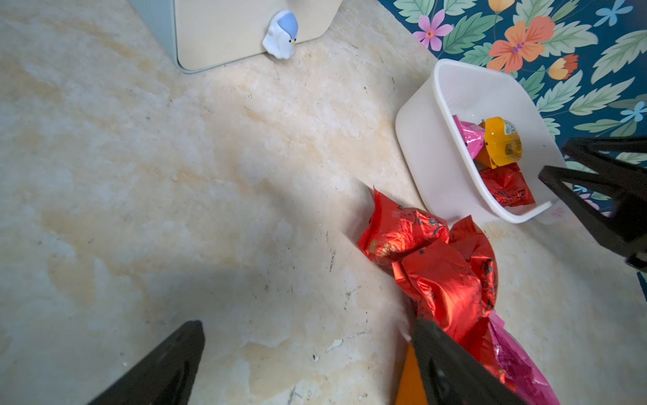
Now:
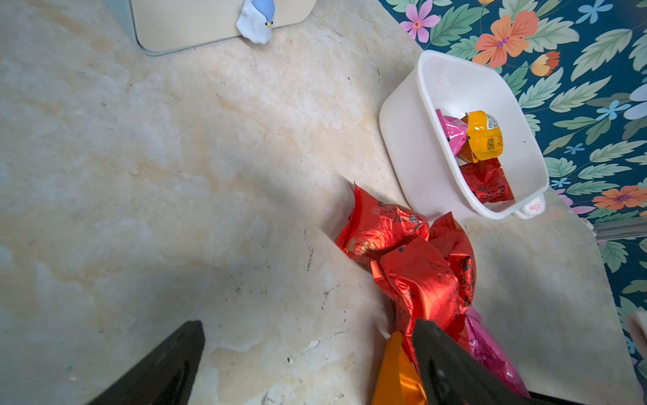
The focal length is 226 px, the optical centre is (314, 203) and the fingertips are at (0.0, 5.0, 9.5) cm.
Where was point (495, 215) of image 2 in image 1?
[516, 218]
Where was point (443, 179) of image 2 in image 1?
[461, 182]
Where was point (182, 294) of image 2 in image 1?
[217, 291]
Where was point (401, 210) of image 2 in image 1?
[421, 214]
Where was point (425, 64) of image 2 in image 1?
[441, 73]
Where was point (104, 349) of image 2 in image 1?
[151, 338]
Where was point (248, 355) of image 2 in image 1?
[277, 350]
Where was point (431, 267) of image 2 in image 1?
[453, 269]
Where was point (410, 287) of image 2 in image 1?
[432, 288]
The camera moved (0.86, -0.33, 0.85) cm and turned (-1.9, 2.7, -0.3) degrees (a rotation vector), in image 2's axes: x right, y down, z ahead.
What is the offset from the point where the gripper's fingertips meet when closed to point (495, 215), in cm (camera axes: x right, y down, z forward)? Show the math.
Match in image 1: (516, 218)
Lens distortion: small
Without the rotation = (516, 218) rotated by (1.9, -2.7, 0.3) degrees = (497, 211)
Shift in y = 211 - 215 = -4 px, too small to triangulate
Estimated depth ~ 19.0 cm
Right of the camera = (x - centre x) * depth / focal length = (495 - 314) * 19.0 / 226 = 15.2 cm
Down from the camera = (y - centre y) * depth / focal length = (215 - 203) * 19.0 / 226 = 1.0 cm
From the fingertips = (right, down, depth) - fingertips = (15.2, 1.0, 19.0) - (0.0, 5.0, 9.5) = (15.2, -4.0, 9.5) cm
If I closed now, would that point be between the fingertips? no
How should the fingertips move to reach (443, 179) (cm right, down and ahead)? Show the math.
Match in image 1: (461, 182)
Lens distortion: small
Without the rotation = (461, 182) rotated by (1.9, -2.7, 0.3) degrees = (447, 176)
Shift in x = 447 - 443 = 4 px, too small to triangulate
Estimated depth ~ 20.1 cm
Right of the camera = (x - centre x) * depth / focal length = (443 - 314) * 20.1 / 226 = 11.5 cm
Down from the camera = (y - centre y) * depth / focal length = (179 - 203) * 20.1 / 226 = -2.1 cm
From the fingertips = (right, down, depth) - fingertips = (11.5, -2.1, 20.1) - (0.0, 5.0, 9.5) = (11.5, -7.1, 10.6) cm
If I closed now, would that point be between the fingertips? no
